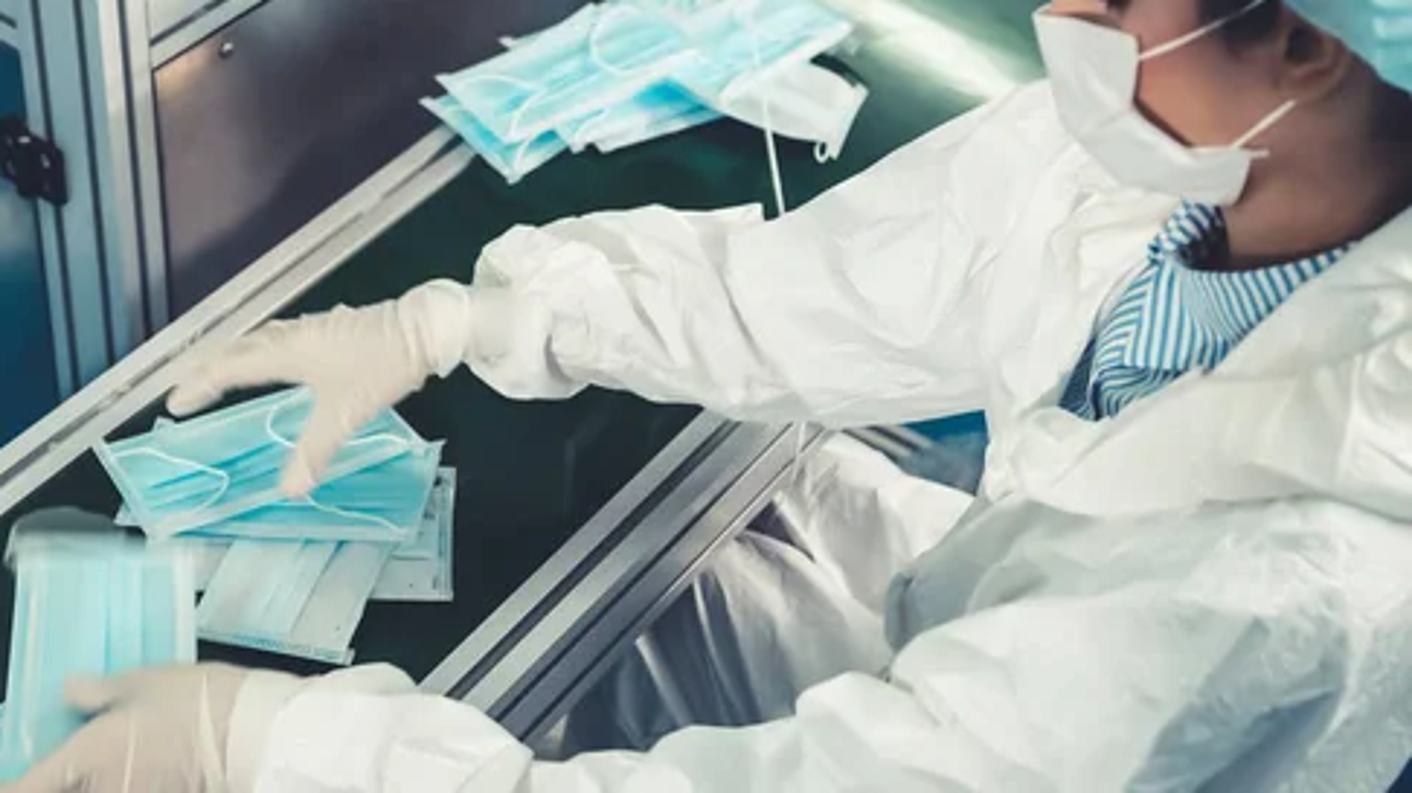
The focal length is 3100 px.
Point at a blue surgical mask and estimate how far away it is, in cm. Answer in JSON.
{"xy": [233, 460], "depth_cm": 168.3}
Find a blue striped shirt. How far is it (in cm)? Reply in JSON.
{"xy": [1178, 315], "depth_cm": 158.0}
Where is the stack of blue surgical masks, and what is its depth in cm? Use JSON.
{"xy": [658, 74], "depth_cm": 196.0}
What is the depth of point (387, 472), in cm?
169.3
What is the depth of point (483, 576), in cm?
165.4
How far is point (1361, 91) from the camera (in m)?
1.426
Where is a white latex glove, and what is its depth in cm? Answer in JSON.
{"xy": [341, 367], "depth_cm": 168.5}
